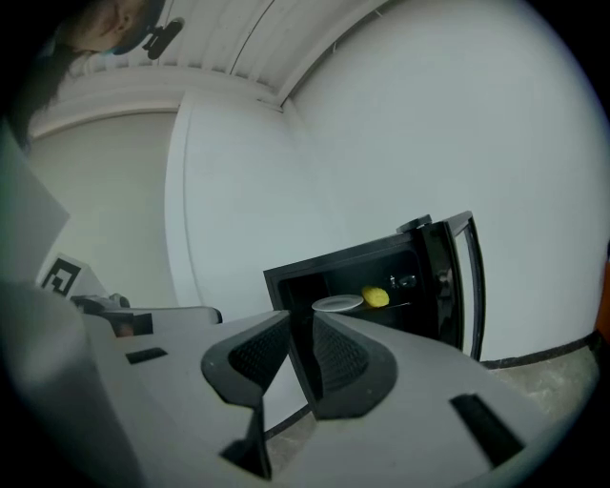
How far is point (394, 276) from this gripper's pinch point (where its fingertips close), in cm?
27.6

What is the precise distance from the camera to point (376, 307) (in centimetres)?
33.3

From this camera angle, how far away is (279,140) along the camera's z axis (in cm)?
109.1

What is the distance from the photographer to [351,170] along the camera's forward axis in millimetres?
884

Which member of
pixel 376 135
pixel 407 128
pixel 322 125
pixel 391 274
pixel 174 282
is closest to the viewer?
pixel 391 274

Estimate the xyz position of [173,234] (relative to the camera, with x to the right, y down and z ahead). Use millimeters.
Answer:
(-600, -30, 524)

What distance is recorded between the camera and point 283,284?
0.363 m

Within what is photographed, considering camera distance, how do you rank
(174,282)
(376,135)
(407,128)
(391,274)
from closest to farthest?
(391,274) → (174,282) → (407,128) → (376,135)

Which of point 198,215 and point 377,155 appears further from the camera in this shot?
point 377,155

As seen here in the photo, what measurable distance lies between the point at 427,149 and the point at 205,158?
4.055ft

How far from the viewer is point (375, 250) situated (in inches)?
10.07

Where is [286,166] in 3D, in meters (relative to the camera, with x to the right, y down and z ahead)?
(-0.148, -0.590, 1.049)

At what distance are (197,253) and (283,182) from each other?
0.717m

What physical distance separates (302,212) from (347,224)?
32.7 cm

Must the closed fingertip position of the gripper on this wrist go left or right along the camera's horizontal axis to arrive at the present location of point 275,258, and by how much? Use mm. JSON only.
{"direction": "left", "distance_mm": 161}

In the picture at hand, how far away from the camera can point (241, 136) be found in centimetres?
86.9

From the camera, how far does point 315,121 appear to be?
39.44 inches

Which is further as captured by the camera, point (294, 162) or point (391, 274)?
point (294, 162)

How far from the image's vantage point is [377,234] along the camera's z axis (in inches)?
32.77

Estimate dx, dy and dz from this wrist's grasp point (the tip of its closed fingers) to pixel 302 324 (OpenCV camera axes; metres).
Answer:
(-0.001, 0.185, 0.273)

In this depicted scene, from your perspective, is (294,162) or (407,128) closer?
(407,128)

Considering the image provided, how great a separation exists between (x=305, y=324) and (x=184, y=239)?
0.632 meters

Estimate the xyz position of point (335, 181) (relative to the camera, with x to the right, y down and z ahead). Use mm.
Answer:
(213, -430, 978)

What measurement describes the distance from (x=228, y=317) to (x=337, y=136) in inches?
51.58

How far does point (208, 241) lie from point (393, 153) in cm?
109.6

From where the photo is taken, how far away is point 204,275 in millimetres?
573

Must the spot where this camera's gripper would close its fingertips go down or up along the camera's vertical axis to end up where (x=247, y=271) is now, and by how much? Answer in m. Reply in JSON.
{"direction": "down", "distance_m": 0.098}
